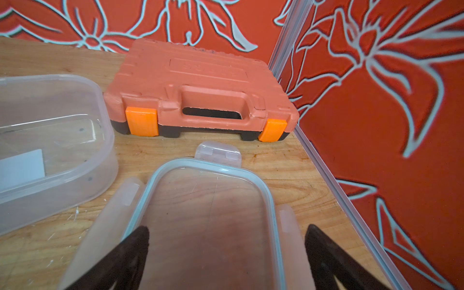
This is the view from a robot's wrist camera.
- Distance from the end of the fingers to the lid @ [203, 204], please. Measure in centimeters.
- 9.3 cm.
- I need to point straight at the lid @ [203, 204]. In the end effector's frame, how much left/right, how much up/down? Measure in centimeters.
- Left: 2.7 cm / down: 5.4 cm.
